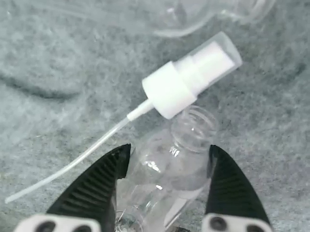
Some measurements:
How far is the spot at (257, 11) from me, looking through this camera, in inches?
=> 4 in
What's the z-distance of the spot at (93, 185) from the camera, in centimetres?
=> 9 cm
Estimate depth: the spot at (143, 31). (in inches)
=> 4 in
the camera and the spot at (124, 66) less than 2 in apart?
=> no
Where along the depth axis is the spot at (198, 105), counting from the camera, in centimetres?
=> 13 cm
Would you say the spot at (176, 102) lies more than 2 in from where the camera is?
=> yes
